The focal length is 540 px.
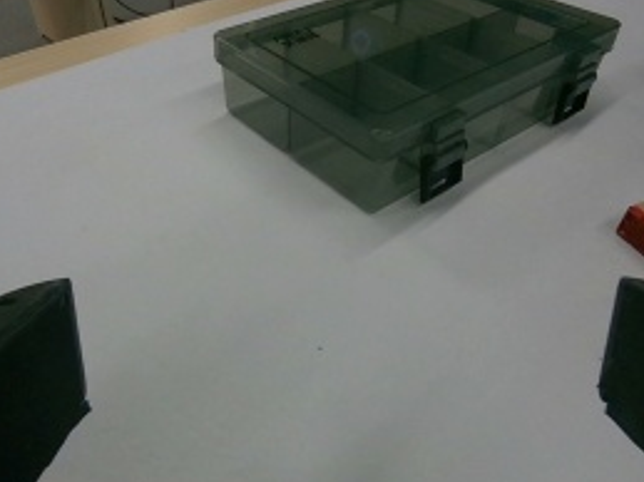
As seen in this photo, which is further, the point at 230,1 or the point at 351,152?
the point at 230,1

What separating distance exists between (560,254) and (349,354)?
115 mm

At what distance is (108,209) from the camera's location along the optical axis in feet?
0.848

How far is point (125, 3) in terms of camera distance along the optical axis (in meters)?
2.148

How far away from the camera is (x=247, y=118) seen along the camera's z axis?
0.312 m

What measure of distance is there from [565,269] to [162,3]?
7.590 feet

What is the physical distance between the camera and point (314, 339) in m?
0.208

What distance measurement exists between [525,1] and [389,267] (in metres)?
0.224

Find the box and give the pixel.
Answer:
[416,73]

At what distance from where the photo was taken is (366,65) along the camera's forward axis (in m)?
0.287

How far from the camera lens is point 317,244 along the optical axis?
247 mm

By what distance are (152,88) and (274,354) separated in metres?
0.224

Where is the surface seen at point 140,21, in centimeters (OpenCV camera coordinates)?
(-16.3, -19.8, 48.4)

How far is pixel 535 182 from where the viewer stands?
11.43 inches

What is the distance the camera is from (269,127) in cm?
29.7

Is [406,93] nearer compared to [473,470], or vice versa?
[473,470]

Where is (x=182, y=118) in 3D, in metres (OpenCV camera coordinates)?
(-0.084, -0.074, 0.323)
